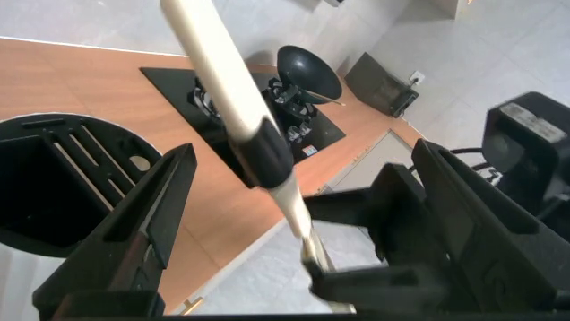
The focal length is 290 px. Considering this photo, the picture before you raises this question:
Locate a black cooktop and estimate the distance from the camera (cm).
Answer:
(177, 80), 81.8 cm

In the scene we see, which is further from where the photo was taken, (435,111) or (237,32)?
(435,111)

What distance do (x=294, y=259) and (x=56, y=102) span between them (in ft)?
4.88

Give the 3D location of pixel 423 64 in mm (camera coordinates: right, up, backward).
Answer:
(798, 556, -1687)

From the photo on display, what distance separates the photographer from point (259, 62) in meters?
1.13

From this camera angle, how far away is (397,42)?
173.2 centimetres

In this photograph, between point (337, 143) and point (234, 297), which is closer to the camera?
point (337, 143)

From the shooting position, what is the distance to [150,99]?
687 mm

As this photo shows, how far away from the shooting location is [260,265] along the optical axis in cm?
156.8

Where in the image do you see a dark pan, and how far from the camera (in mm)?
(306, 72), 1050 mm

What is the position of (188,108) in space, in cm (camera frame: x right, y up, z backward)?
(-24.9, 13.2, -75.1)

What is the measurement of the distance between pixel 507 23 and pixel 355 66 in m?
0.77

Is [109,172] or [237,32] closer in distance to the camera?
[109,172]

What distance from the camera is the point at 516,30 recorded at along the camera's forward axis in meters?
1.46

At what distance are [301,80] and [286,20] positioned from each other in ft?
0.73

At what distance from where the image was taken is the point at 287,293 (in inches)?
61.13

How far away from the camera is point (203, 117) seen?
2.500 ft

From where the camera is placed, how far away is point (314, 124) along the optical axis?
3.534ft

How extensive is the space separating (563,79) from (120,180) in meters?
1.94
